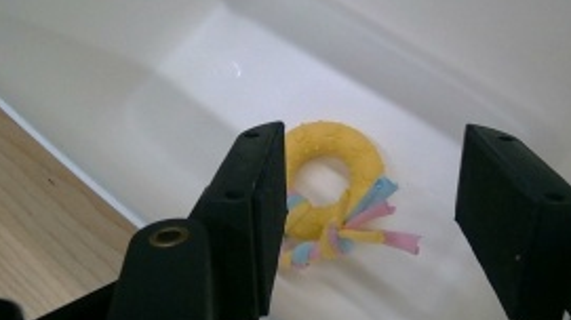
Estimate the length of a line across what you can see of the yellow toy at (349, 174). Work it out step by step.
Physical span ≈ 6.9 cm
Edge pixels: (349, 127), (349, 249)
Span in the image = 249 - 127 = 122 px
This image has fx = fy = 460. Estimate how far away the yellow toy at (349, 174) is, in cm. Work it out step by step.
Depth = focal length * physical span / span in the image = 460 * 6.9 / 122 = 26.0 cm
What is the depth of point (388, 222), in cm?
25.8
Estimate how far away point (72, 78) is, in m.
0.250
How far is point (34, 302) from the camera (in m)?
0.255
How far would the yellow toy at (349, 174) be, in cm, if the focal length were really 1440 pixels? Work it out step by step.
Depth = focal length * physical span / span in the image = 1440 * 6.9 / 122 = 81.4 cm
